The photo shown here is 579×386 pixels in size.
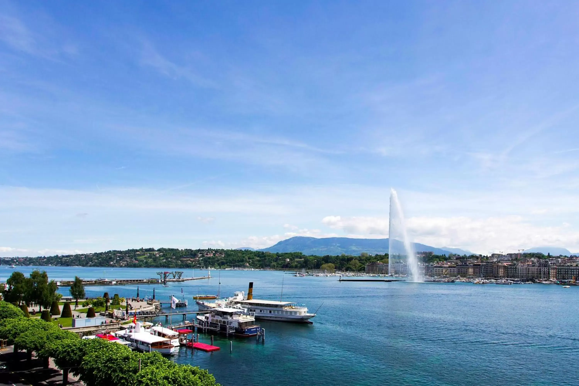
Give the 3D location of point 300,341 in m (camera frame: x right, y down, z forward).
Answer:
(1.31, 18.54, 52.78)

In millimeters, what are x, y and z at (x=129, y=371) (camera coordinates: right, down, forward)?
(-9645, 10752, 25562)

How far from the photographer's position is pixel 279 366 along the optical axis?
41000mm

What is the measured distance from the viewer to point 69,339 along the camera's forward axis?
101 feet

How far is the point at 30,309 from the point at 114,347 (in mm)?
47921

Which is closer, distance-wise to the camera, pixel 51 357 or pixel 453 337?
pixel 51 357

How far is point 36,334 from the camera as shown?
32688mm

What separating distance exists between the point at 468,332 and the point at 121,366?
4973cm

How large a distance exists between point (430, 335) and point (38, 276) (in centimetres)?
5996

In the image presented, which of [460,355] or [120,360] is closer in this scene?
[120,360]

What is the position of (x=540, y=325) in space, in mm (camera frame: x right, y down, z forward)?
(39915, 21132, 67312)

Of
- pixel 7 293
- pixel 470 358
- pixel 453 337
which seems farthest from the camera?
pixel 7 293

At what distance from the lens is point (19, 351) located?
37031 millimetres

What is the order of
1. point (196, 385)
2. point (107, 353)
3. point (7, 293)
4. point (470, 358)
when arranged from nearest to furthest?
point (196, 385), point (107, 353), point (470, 358), point (7, 293)

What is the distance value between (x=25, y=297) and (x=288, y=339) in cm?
3981

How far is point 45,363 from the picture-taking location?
1280 inches

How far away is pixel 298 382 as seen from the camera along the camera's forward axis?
35812 millimetres

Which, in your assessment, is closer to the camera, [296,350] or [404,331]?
[296,350]

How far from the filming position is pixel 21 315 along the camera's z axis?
43.4 meters

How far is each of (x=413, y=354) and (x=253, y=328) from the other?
2057 centimetres

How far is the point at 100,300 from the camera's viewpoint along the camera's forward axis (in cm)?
7156

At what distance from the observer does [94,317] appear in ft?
170

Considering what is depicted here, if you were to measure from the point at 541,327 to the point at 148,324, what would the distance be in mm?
58631
